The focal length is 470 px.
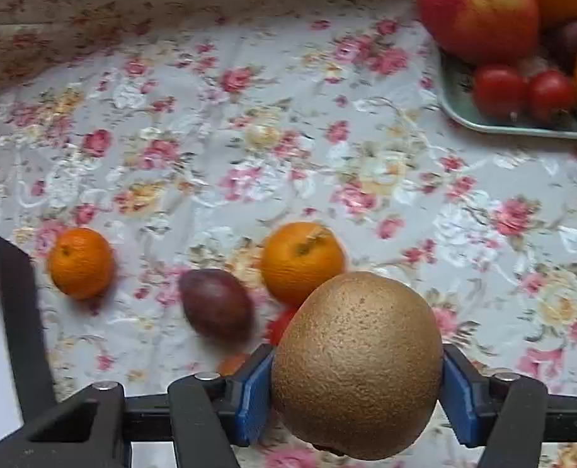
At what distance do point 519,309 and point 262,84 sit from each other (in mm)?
217

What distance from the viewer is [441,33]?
10.18 inches

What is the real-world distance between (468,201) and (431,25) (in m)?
0.11

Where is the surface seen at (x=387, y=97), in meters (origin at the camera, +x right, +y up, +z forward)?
(0.062, 0.089, 0.291)

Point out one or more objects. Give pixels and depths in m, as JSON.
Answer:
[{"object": "apple", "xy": [479, 7], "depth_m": 0.230}, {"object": "brown kiwi", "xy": [358, 364], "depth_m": 0.110}, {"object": "mandarin", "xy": [301, 261], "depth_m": 0.220}, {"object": "floral cloth", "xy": [293, 138], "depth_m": 0.287}, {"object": "dark purple fruit", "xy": [216, 304], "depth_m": 0.224}]

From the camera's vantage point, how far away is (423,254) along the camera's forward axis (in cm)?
24.4

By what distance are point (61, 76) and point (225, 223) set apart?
0.23 meters

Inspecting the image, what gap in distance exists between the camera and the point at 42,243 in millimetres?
291

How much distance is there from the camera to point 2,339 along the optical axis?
26.4 cm

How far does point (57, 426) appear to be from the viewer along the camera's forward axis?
80 millimetres

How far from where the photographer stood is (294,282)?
0.22m

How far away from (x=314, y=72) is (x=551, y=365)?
234 millimetres

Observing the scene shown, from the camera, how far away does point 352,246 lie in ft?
0.83

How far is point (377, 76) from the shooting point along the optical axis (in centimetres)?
29.9

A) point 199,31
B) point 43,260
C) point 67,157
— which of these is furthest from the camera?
point 199,31

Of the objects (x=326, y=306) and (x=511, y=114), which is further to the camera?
(x=511, y=114)

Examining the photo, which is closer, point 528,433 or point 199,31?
point 528,433

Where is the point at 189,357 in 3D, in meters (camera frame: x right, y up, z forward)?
(-0.054, -0.065, 0.243)
